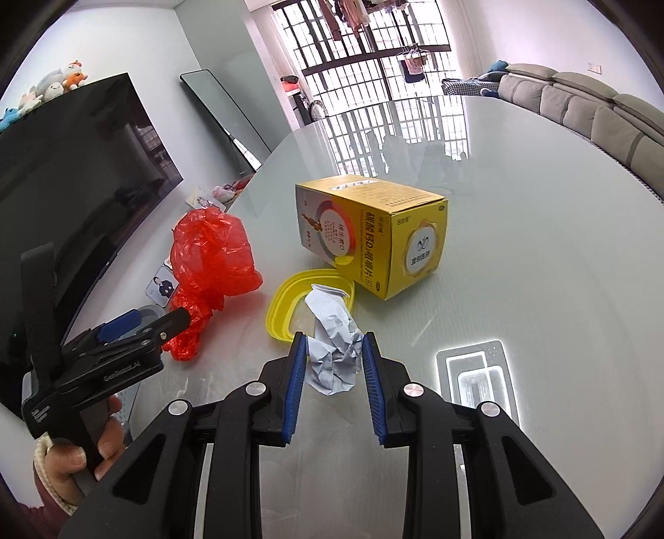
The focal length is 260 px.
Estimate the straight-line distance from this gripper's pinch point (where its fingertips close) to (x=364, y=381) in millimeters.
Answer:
53

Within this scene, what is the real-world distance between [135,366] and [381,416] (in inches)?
5.88

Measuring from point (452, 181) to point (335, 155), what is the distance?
0.284 meters

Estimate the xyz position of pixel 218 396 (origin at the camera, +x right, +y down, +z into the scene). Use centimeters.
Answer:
(-10.1, 9.9, 19.0)

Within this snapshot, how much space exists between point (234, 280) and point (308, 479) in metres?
0.173

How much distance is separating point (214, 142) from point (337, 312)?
2.100 metres

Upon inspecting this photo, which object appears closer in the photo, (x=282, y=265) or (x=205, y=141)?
(x=282, y=265)

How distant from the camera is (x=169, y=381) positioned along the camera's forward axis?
8.47 inches

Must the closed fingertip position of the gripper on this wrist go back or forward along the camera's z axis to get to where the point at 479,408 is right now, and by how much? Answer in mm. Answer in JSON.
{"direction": "back", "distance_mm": 65}

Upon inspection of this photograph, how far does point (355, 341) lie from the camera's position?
0.120 m

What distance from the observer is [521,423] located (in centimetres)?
10.7

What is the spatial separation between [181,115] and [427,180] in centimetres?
181.6

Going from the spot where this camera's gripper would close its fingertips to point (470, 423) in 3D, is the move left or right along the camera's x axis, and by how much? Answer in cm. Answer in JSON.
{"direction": "right", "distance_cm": 4.3}

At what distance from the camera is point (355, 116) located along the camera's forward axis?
2.502ft

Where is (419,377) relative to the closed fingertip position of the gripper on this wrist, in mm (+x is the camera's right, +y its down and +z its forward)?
(56, 27, 26)

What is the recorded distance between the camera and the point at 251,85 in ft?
5.171

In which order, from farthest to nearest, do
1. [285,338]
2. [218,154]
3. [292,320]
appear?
[218,154], [292,320], [285,338]

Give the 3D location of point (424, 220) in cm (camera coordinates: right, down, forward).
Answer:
(6.3, -4.3, 16.4)

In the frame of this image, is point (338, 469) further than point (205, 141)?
No

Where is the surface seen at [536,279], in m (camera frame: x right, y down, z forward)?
(0.174, -0.003, 0.168)

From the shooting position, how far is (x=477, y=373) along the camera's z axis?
0.467 feet

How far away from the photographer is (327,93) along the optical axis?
300.7cm

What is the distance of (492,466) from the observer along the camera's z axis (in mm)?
43

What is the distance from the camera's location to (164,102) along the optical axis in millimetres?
1058

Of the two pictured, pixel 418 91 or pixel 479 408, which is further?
pixel 418 91

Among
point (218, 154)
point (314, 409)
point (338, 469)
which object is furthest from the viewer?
point (218, 154)

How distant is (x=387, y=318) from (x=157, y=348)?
0.553 feet
